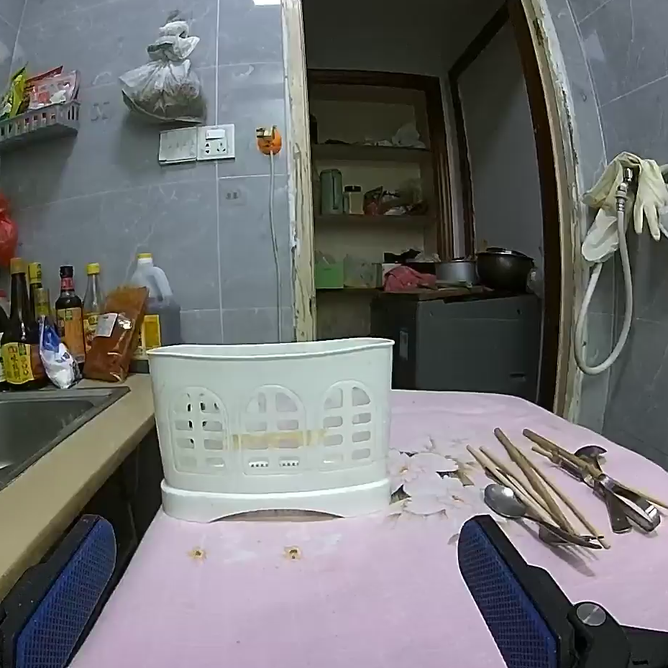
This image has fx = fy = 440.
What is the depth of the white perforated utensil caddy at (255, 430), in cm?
33.5
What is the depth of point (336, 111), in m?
2.011
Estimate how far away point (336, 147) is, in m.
1.991
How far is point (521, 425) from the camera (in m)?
0.499
